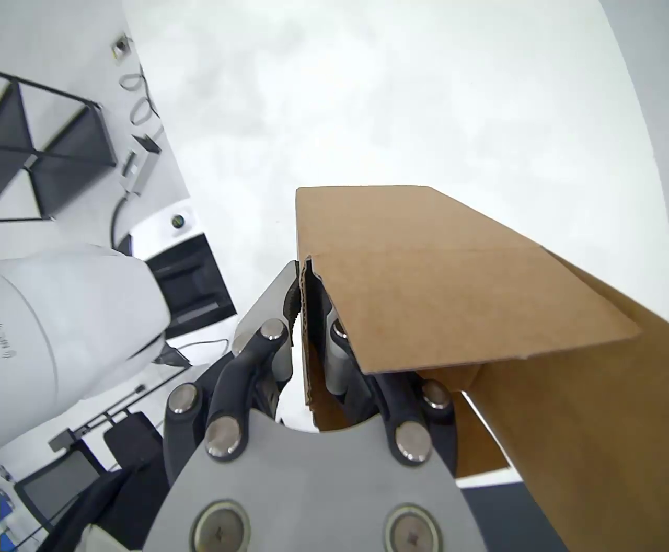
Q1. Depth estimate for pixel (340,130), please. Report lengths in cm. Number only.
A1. 33.5

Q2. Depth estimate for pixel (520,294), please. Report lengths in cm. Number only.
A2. 8.4

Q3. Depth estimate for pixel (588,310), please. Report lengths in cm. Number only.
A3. 7.8

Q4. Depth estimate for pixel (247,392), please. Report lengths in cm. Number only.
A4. 7.0

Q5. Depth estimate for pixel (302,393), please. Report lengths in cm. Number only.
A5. 43.0

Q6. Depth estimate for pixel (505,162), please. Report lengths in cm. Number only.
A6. 28.6

